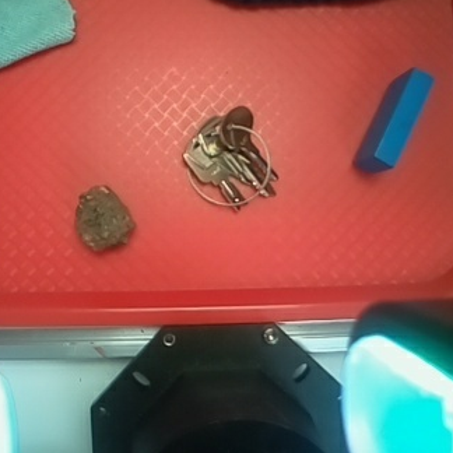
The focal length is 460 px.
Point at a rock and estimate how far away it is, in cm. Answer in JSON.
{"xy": [104, 218], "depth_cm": 26.0}
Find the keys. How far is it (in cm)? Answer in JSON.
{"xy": [231, 155], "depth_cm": 28.1}
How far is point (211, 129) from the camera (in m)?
0.282
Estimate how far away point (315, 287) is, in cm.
28.5
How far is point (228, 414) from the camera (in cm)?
20.3
